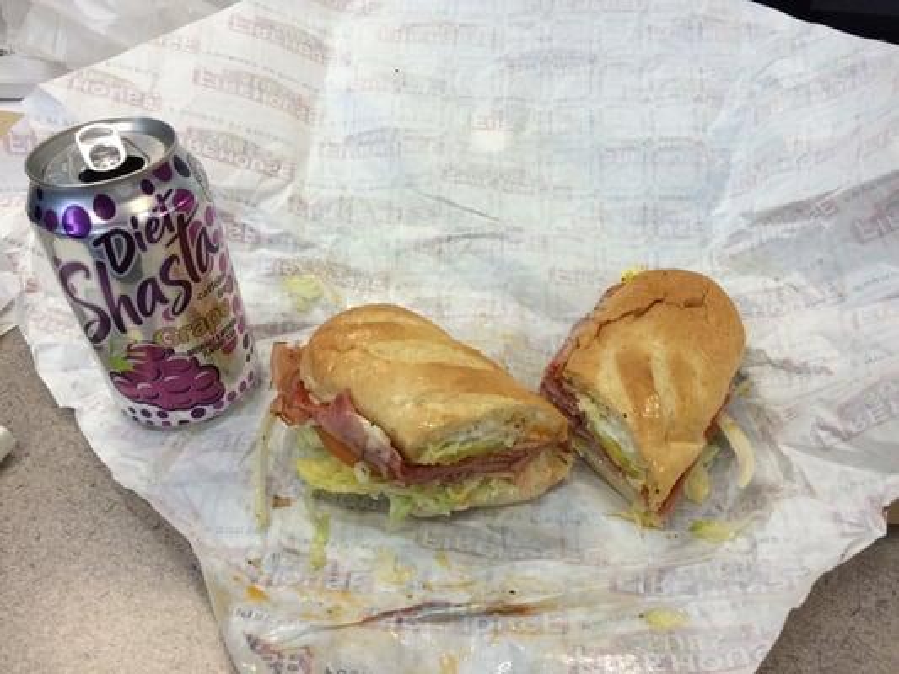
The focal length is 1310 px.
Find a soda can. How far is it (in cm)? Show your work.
Pixel: (144, 267)
Edges: (83, 125), (208, 418)
Apparent size = sqrt((208 - 83)^2 + (418 - 125)^2) = 319 px
Physical size: about 12.2 cm
Depth = focal length * physical size / apparent size = 1310 * 12.2 / 319 = 50.1 cm
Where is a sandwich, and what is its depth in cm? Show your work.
Pixel: (412, 417)
Edges: (274, 373), (567, 467)
Apparent size = sqrt((567 - 274)^2 + (467 - 373)^2) = 308 px
Physical size: about 12.3 cm
Depth = focal length * physical size / apparent size = 1310 * 12.3 / 308 = 52.3 cm
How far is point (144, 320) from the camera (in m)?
0.507
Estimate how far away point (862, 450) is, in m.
0.519
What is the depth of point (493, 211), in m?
0.655
